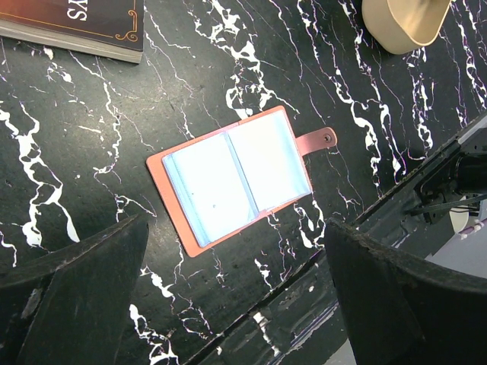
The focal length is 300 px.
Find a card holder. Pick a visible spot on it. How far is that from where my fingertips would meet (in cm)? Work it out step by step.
Where the fingertips would meet: at (234, 222), depth ≈ 14.9 cm
Card holder: at (229, 183), depth ≈ 29.7 cm
Forward = object depth - fingertip depth = 29.7 - 14.9 = 14.8 cm
Right of the fingertips ≈ -0.7 cm
Down from the fingertips ≈ -2.0 cm
Total distance = sqrt(forward^2 + right^2 + down^2) = sqrt(14.8^2 + (-0.7)^2 + (-2.0)^2) = 15.0 cm
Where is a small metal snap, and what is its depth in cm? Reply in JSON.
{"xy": [327, 138], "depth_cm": 31.6}
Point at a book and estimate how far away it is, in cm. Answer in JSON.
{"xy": [77, 23], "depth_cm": 23.0}
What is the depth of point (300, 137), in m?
0.340
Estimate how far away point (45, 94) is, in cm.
23.7
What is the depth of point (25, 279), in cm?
7.1
